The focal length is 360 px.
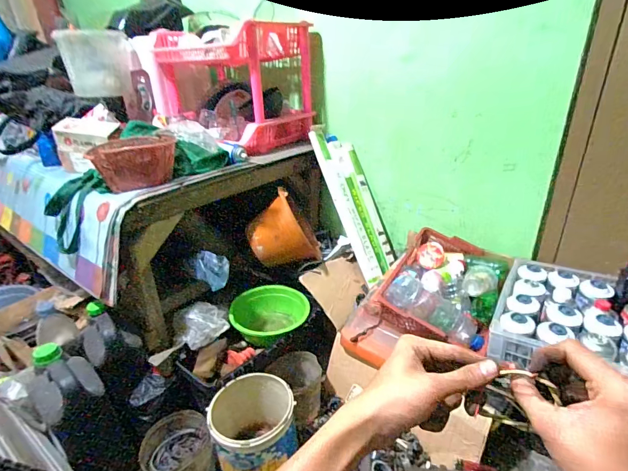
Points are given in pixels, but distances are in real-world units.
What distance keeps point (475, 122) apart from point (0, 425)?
119.2 cm

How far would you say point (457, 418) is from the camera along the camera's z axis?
2.560ft

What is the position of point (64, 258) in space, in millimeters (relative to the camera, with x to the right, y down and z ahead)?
(-605, 56, 882)

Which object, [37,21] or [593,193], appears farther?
[37,21]

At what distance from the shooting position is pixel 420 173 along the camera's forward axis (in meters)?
1.09

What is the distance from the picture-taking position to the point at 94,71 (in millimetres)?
1093

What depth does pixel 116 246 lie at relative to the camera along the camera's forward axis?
0.78 meters

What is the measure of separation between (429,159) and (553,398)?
33.00 inches

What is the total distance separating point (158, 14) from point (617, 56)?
1271 mm

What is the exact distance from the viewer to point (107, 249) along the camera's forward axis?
776 mm

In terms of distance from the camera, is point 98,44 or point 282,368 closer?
point 282,368

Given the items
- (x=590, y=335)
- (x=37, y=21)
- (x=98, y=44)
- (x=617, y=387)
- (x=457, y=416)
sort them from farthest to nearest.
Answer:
1. (x=37, y=21)
2. (x=98, y=44)
3. (x=457, y=416)
4. (x=590, y=335)
5. (x=617, y=387)

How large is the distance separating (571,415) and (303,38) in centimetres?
111.4

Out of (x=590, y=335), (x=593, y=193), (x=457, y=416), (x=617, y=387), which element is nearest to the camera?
(x=617, y=387)

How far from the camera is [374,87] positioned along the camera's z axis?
1087 millimetres

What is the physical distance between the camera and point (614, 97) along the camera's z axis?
2.563 ft

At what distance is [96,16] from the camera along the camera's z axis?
4.993 ft

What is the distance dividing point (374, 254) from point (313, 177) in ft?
1.09

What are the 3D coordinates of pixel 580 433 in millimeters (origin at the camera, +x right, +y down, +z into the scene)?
(193, 144, 264)

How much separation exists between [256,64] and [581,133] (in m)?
0.81

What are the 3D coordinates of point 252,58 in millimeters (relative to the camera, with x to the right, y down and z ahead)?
(-165, -477, 979)

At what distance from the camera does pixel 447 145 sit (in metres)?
1.01

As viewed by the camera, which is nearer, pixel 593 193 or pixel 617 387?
pixel 617 387
